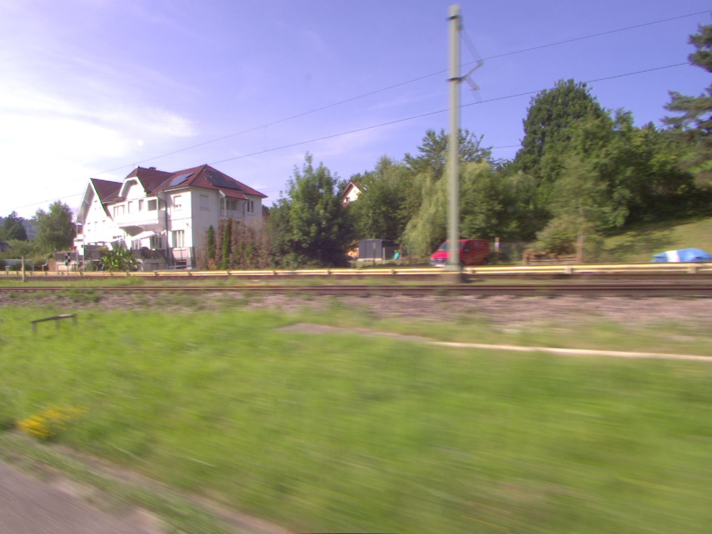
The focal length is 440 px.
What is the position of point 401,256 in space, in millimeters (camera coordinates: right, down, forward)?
(3932, -834, 38182)

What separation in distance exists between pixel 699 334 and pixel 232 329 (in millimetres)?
6802

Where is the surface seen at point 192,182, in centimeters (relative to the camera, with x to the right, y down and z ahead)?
(-1698, -842, 4516)

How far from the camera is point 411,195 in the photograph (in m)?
43.9

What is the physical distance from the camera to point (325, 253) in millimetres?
29878

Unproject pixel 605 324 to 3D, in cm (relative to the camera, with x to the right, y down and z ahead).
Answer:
(371, 82, 657)

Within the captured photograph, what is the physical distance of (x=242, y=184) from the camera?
2058 inches

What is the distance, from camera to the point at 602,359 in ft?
16.9

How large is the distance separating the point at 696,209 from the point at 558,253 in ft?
69.7

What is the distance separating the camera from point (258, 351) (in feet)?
19.3

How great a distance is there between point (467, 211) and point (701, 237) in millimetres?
15427

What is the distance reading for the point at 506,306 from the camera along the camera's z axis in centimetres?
790

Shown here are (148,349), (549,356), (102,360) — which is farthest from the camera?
(148,349)

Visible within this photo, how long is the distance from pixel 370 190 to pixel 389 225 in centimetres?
415

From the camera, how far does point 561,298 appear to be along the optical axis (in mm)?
8417

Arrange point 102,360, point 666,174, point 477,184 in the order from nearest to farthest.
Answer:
point 102,360 < point 477,184 < point 666,174

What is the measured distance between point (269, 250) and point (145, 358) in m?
25.8

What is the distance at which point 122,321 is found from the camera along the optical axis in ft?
31.0

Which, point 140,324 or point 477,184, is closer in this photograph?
point 140,324

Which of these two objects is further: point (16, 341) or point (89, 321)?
point (89, 321)

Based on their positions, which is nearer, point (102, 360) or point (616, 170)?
point (102, 360)

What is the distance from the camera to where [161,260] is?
155 feet

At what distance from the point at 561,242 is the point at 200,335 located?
71.1ft
